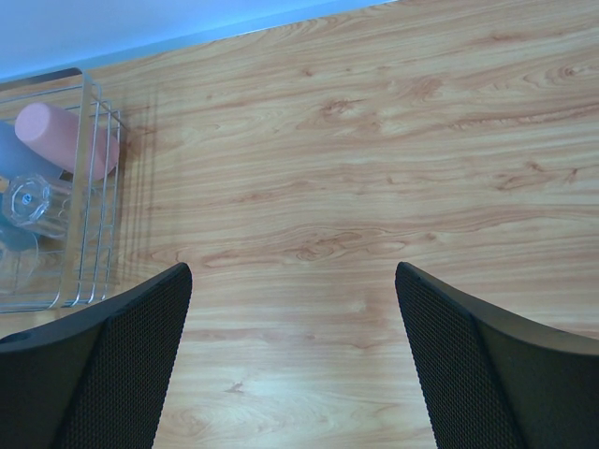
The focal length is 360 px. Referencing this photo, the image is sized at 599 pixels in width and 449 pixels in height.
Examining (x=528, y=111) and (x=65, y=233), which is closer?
(x=528, y=111)

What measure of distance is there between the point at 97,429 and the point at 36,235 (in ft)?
1.711

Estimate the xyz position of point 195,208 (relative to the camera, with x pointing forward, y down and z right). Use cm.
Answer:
(49.9, -2.0, -13.8)

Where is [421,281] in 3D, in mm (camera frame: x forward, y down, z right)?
(120, 19, 42)

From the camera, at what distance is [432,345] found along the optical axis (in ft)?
0.361

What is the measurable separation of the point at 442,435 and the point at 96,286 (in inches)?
20.47

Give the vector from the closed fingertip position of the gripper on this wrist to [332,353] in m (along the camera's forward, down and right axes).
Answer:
(0.266, 0.129, 0.044)

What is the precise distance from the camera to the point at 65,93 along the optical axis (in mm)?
605

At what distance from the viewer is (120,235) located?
1.700ft

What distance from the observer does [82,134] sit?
43.6 cm

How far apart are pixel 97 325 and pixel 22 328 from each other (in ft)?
1.907

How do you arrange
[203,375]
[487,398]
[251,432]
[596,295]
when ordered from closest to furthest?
1. [487,398]
2. [596,295]
3. [251,432]
4. [203,375]

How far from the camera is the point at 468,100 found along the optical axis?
44.0 centimetres

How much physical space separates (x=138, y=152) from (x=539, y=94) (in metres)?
0.539

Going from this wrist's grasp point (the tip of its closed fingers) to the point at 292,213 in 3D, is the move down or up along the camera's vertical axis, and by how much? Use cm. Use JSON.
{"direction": "up", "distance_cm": 3.2}

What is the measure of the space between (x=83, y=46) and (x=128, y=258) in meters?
0.376

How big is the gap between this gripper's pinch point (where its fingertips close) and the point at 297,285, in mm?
298

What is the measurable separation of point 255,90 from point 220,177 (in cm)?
13.6

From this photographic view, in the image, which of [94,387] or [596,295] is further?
[596,295]

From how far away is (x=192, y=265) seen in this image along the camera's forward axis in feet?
1.578

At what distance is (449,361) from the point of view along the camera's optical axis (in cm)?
9.8

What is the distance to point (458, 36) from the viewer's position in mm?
461

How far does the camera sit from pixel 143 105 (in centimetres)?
56.0

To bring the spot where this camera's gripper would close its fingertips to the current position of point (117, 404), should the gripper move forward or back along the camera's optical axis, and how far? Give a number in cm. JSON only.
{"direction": "back", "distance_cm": 6.0}

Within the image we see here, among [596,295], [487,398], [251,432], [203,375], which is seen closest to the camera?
[487,398]

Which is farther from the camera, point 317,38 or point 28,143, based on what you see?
point 317,38

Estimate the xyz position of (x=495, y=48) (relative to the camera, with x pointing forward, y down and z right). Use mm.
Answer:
(446, -218, 249)
